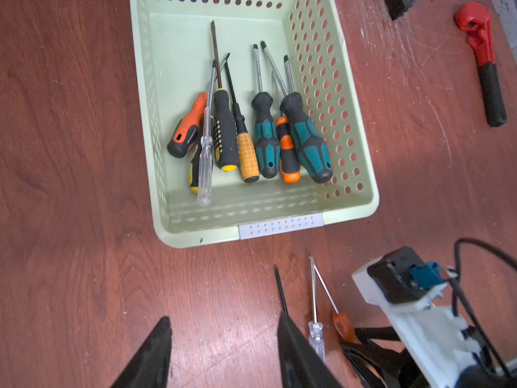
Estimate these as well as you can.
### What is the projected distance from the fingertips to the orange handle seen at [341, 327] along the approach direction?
approx. 100 mm

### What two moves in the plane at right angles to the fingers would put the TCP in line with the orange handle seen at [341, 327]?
right by 134 mm, down by 155 mm

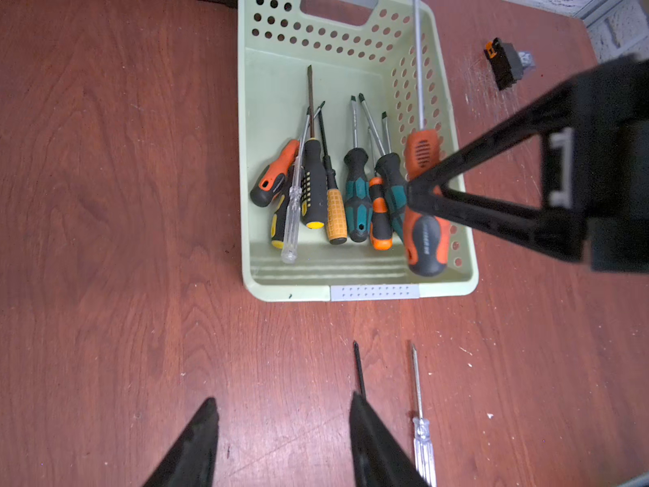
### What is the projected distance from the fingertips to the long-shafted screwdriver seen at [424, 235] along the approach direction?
approx. 106 mm

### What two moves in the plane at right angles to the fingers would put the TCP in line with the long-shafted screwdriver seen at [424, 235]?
right by 92 mm, up by 11 mm

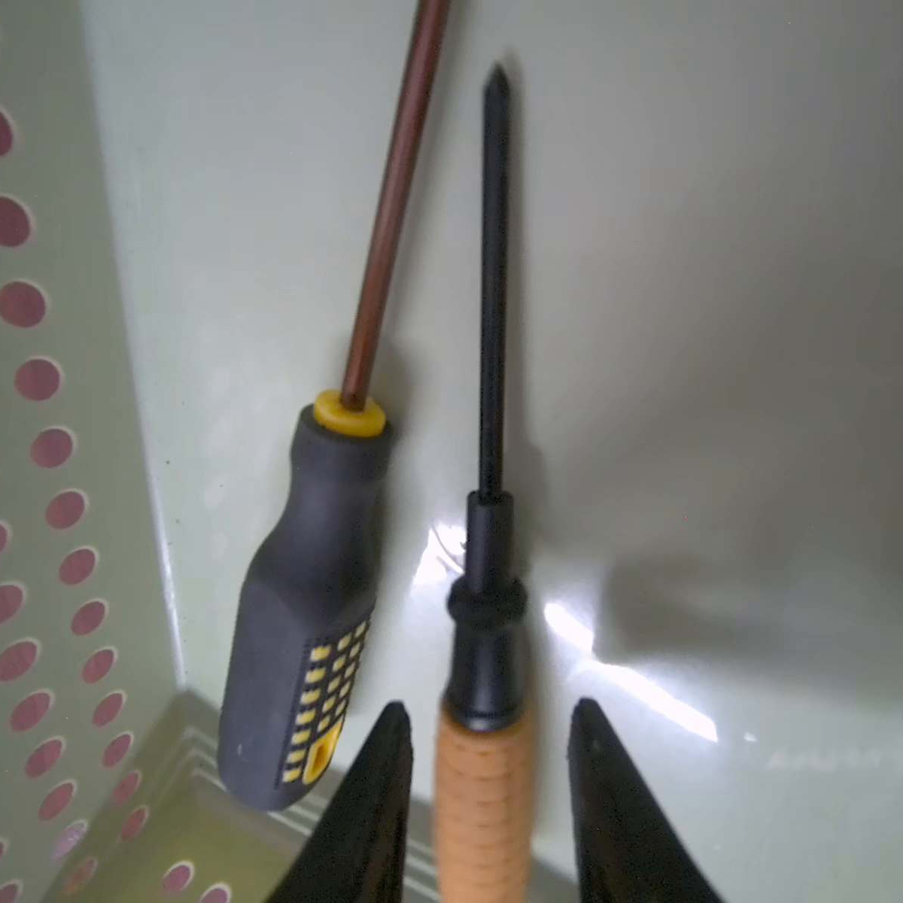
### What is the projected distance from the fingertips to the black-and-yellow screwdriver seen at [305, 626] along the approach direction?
approx. 15 mm

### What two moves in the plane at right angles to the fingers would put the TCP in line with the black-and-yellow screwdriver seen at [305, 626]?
left by 41 mm, up by 10 mm

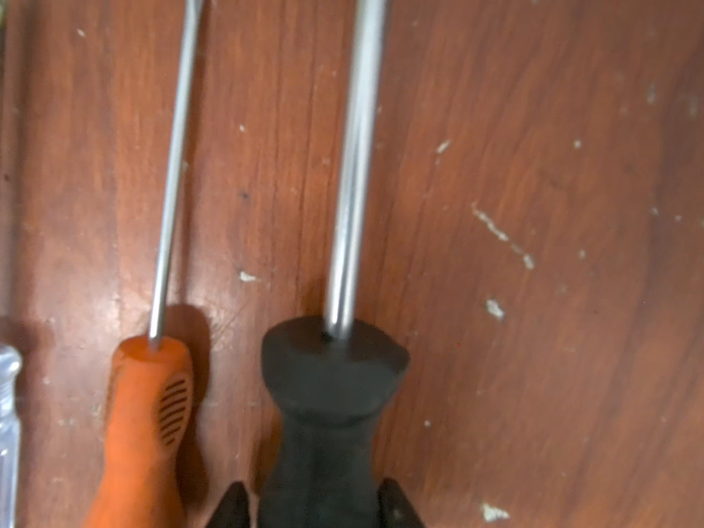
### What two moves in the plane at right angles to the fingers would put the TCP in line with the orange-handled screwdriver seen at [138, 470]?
left by 40 mm, up by 19 mm

